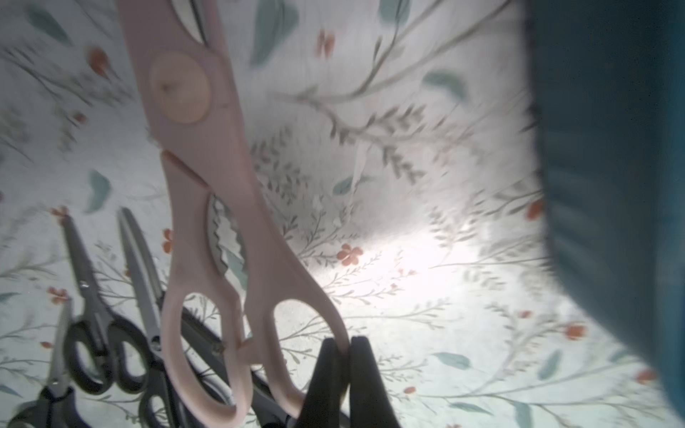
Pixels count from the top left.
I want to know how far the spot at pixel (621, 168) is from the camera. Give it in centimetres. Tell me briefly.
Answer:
Roughly 6.9 cm from the viewpoint.
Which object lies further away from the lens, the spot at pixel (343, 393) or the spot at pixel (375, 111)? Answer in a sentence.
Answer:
It would be the spot at pixel (375, 111).
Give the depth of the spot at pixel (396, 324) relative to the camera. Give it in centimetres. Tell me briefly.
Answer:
Estimated at 14.8 cm.
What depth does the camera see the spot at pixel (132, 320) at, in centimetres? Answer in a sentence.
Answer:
I'd say 15.8 cm.
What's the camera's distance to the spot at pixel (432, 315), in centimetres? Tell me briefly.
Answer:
Roughly 14.6 cm.
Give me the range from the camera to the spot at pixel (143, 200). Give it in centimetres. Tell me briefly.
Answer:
Maybe 13.7 cm.
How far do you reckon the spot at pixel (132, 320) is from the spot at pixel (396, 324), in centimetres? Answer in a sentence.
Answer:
It comes to 17.2 cm.
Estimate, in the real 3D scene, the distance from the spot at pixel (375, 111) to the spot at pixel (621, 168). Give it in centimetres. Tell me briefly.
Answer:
Somewhere around 8.9 cm.
